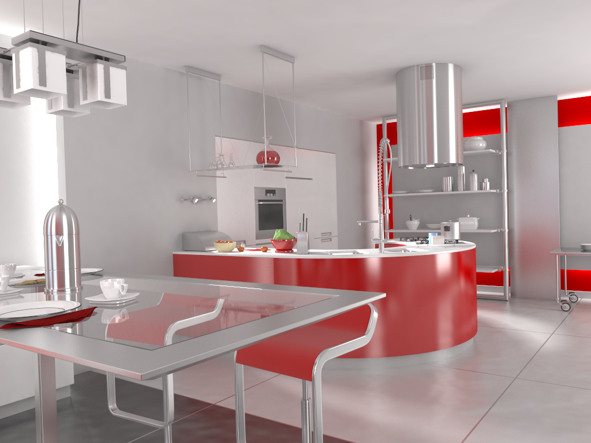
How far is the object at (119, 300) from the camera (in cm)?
137.7
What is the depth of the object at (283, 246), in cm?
438.0
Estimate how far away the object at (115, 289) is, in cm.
137.0
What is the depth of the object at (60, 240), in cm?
163.0
